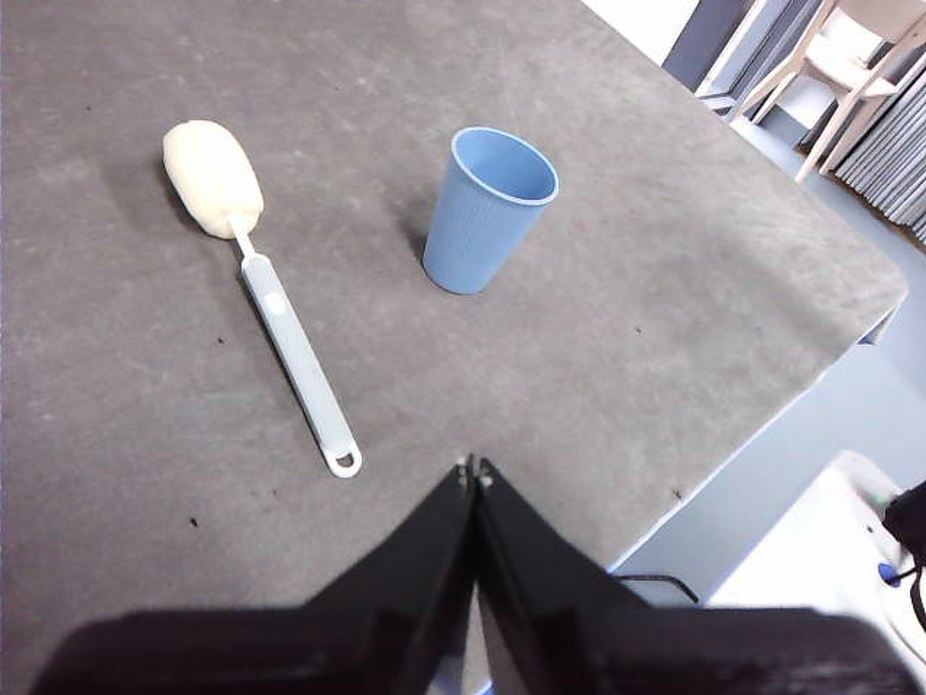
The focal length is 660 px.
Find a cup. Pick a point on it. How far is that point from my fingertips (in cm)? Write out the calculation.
Where the fingertips would meet: at (473, 481), depth ≈ 13.3 cm
Cup: at (497, 223), depth ≈ 45.6 cm
Ahead = object depth - fingertip depth = 45.6 - 13.3 = 32.3 cm
Right of the fingertips ≈ 1.6 cm
Down from the fingertips ≈ -11.4 cm
Total distance = sqrt(ahead^2 + right^2 + down^2) = sqrt(32.3^2 + 1.6^2 + (-11.4)^2) = 34.3 cm
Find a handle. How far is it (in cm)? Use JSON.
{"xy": [316, 397], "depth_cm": 39.3}
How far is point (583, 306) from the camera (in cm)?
57.6
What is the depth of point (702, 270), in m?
0.688
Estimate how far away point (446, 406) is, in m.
0.447
